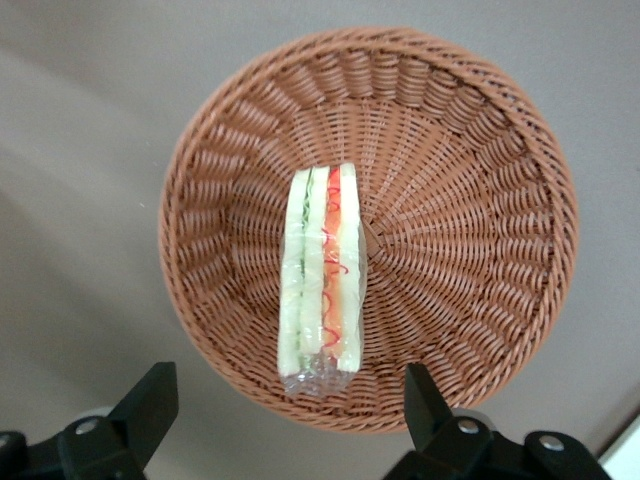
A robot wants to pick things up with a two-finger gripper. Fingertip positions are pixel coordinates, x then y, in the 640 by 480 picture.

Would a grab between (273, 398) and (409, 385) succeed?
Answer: No

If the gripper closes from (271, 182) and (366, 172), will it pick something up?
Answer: No

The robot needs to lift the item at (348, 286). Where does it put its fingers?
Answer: [[272, 302], [379, 293]]

